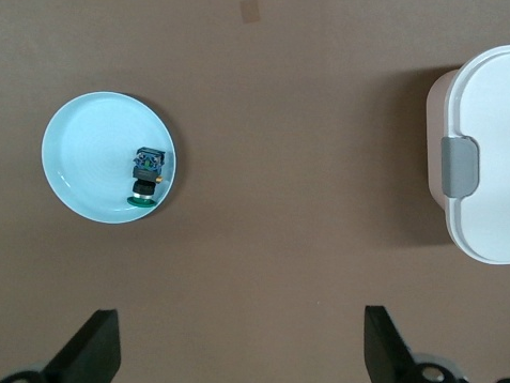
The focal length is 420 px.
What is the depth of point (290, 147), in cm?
57.9
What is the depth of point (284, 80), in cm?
56.1
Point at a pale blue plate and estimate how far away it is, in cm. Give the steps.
Position in the image: (94, 136)
Endpoints: (42, 157), (174, 157)
Apparent span = 174 - 42 = 132 px
Real span ≈ 18.3 cm
Distance = focal length × real span / apparent span = 420 × 18.3 / 132 = 58.2 cm
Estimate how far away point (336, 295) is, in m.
0.62
